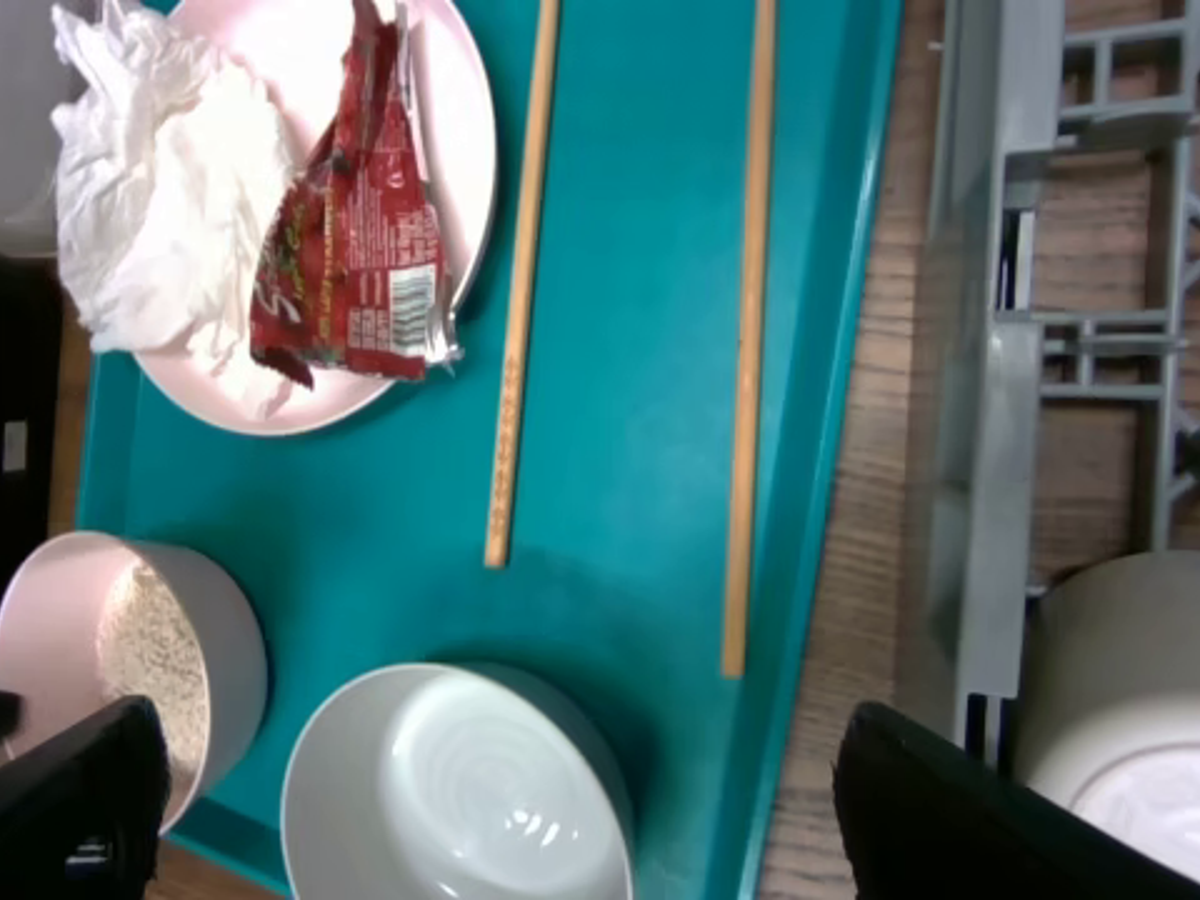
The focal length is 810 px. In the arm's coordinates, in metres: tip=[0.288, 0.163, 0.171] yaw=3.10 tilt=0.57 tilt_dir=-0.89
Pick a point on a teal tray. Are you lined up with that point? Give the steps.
Teal tray: pixel (336, 513)
Spot straight below the gripper: (718, 552)
Error right in the image ≈ -0.145 m
Error up in the image ≈ 0.006 m
Image right, in the arm's axes = (cos(yaw), sin(yaw)) = (cos(3.10), sin(3.10)) = (-0.999, 0.042)
Image up, in the arm's axes = (-sin(yaw), cos(yaw)) = (-0.042, -0.999)
Move = error right × image right + error up × image up = -0.145 × (-0.999, 0.042) + 0.006 × (-0.042, -0.999) = (0.145, -0.012) m
Target = tip + move = (0.288, 0.163) + (0.145, -0.012) = (0.433, 0.151) m
Length of the move = √(0.145² + (-0.012)²) = 0.145 m
Lined up (within 0.02 m)? 0.145 ≥ 0.02, so no
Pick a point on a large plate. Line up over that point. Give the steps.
Large plate: pixel (286, 36)
Spot straight below the gripper: (718, 552)
Error right in the image ≈ -0.166 m
Error up in the image ≈ 0.193 m
Image right, in the arm's axes = (cos(yaw), sin(yaw)) = (cos(3.10), sin(3.10)) = (-0.999, 0.042)
Image up, in the arm's axes = (-sin(yaw), cos(yaw)) = (-0.042, -0.999)
Move = error right × image right + error up × image up = -0.166 × (-0.999, 0.042) + 0.193 × (-0.042, -0.999) = (0.158, -0.200) m
Target = tip + move = (0.288, 0.163) + (0.158, -0.200) = (0.446, -0.037) m
Length of the move = √(0.158² + (-0.200)²) = 0.255 m
Lined up before the move (within 0.02 m)? 0.255 ≥ 0.02, so no
